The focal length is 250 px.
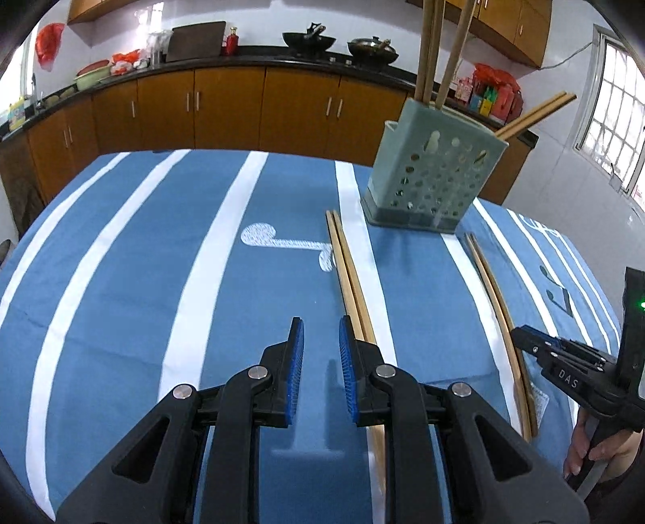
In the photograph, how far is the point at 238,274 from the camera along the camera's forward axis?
191 mm

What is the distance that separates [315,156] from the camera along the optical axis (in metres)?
1.339

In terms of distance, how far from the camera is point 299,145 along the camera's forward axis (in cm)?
127.9

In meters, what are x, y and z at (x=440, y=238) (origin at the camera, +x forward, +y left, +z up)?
(0.283, -0.147, 0.029)

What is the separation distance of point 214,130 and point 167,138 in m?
0.304

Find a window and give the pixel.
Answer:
[617,101]

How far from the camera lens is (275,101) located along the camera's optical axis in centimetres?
107.0

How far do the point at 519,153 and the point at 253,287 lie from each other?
2.073 m

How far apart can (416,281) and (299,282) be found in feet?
0.359

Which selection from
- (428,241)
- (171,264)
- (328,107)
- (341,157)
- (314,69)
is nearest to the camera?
(171,264)

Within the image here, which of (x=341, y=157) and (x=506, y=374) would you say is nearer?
(x=506, y=374)

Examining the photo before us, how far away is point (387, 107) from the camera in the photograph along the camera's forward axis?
1.132 meters

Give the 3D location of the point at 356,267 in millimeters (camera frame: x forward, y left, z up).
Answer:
(220, -31, -5)

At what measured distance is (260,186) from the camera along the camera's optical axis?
11.17 inches

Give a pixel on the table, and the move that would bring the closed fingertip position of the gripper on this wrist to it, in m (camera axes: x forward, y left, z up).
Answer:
[121, 262], offset (0.040, 0.179, 0.034)

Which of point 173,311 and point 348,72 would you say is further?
point 348,72

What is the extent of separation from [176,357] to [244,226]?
139mm

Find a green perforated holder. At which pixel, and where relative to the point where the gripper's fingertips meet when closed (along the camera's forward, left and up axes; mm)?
(427,181), offset (102, -110, 117)

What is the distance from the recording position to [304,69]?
958 millimetres

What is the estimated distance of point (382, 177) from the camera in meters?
0.243
